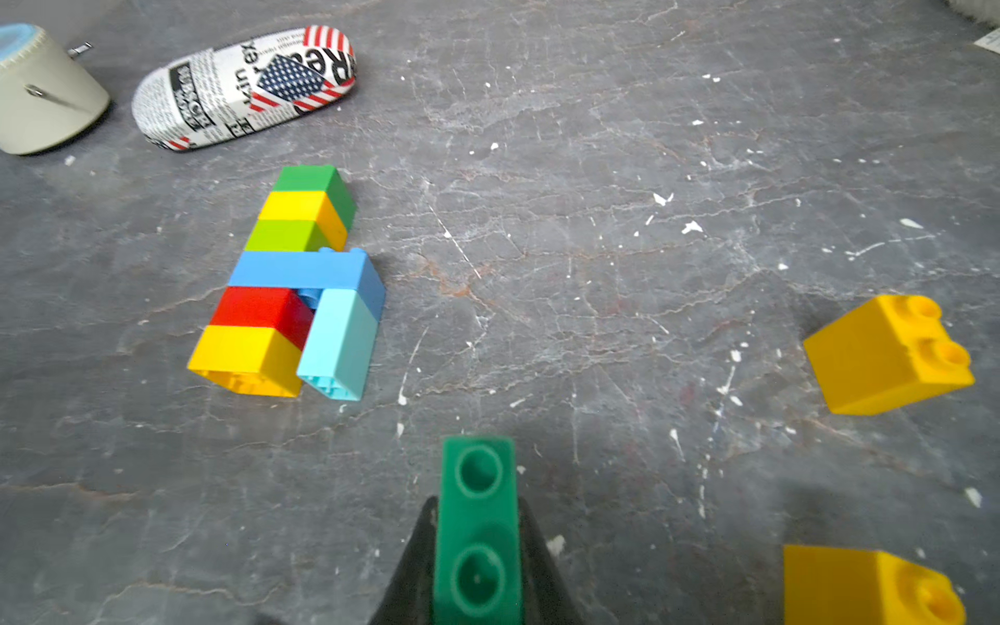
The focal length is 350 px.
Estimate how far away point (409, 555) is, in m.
0.07
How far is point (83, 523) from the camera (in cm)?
14.5
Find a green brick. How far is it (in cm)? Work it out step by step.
Pixel: (477, 556)
Edge pixels: (437, 530), (518, 530)
Span in the image = 518 - 437 = 81 px
True span ~ 1.6 cm
Depth = focal length * true span / span in the image = 350 * 1.6 / 81 = 6.9 cm
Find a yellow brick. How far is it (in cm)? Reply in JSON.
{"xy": [887, 359], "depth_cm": 12.7}
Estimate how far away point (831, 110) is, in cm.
23.6
